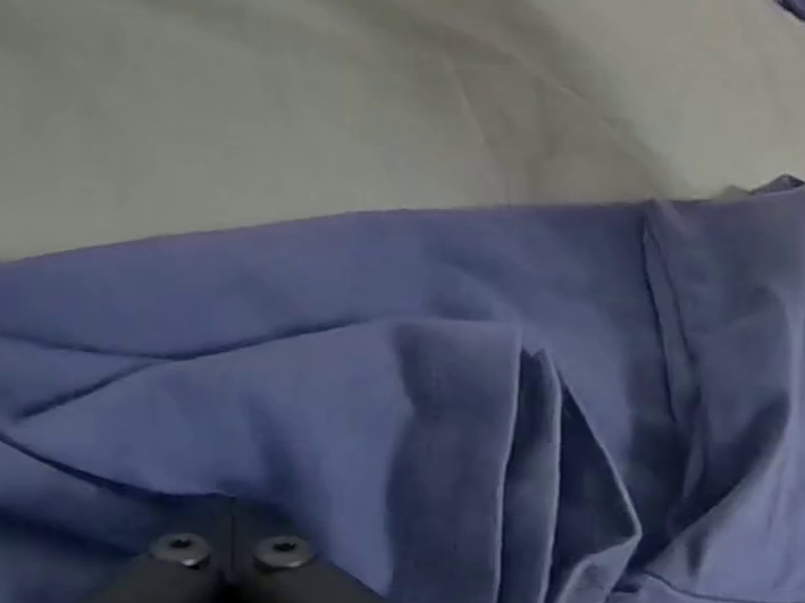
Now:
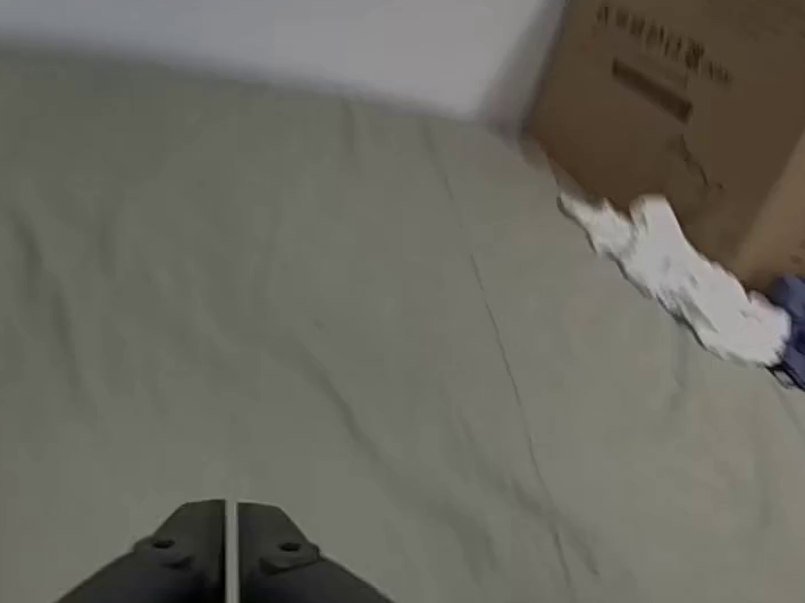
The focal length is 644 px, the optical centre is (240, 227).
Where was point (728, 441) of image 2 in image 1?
[714, 25]
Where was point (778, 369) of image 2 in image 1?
out of view
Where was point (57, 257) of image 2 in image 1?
out of view
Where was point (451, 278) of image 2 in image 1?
out of view
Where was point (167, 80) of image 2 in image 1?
out of view
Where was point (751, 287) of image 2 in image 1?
out of view
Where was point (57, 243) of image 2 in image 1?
out of view
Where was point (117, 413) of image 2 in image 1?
out of view
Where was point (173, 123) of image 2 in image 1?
out of view
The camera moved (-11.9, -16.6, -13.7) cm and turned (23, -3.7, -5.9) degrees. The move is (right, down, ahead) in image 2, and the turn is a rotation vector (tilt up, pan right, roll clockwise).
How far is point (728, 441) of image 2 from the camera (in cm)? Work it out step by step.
Same point in image 1: (714, 25)
Lens distortion: too large to triangulate
Depth: about 48.1 cm
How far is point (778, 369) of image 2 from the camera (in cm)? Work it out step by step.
Same point in image 1: out of view, so can't triangulate
Depth: about 61.4 cm
